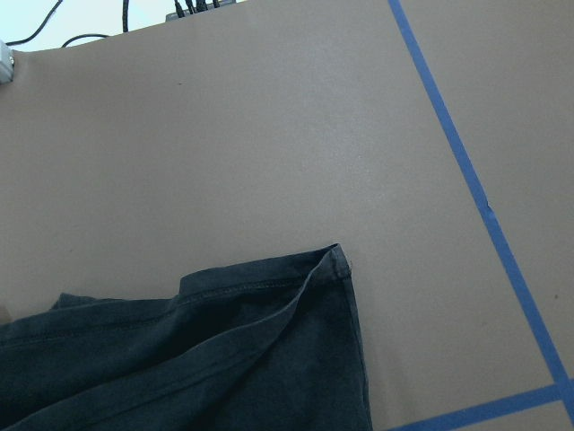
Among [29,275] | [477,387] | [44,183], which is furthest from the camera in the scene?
[44,183]

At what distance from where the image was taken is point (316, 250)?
0.313 metres

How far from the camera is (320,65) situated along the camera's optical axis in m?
0.380

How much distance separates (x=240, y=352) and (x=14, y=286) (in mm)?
194

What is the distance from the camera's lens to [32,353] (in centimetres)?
30.5

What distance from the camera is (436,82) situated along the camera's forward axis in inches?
14.28

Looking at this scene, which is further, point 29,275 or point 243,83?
point 243,83

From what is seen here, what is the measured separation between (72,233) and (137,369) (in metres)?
0.126

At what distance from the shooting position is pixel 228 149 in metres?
0.357

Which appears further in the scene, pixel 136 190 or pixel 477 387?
pixel 136 190

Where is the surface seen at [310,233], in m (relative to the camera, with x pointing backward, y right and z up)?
(-0.325, 0.018, -0.015)

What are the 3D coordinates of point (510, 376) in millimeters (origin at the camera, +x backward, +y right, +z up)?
(-276, 149, -109)

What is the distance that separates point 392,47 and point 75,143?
30.0 cm

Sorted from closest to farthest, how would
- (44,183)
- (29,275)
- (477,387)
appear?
(477,387) < (29,275) < (44,183)

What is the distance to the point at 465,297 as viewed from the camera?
0.975 ft

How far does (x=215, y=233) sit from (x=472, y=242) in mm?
197

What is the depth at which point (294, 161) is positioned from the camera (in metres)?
0.348

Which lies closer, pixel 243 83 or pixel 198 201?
pixel 198 201

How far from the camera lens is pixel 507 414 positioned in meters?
0.269

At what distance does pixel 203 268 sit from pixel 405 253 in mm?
156

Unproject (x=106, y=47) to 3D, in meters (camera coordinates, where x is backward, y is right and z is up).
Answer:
(-0.409, -0.179, 0.165)

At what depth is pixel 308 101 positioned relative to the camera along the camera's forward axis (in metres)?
0.367

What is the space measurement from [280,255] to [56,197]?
200 millimetres
